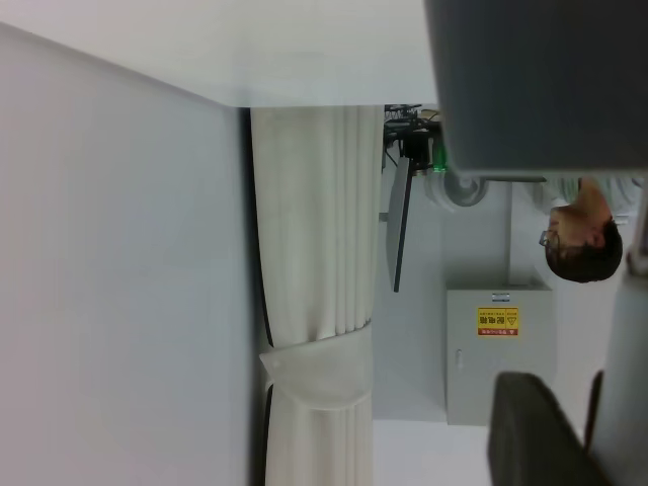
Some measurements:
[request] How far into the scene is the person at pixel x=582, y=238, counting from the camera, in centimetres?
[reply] Maybe 215.0 cm.
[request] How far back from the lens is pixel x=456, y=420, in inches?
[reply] Depth: 143.7 in.
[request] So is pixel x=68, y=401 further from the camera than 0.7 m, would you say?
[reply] No
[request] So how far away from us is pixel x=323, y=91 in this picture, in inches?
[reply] I'd say 25.7 in.
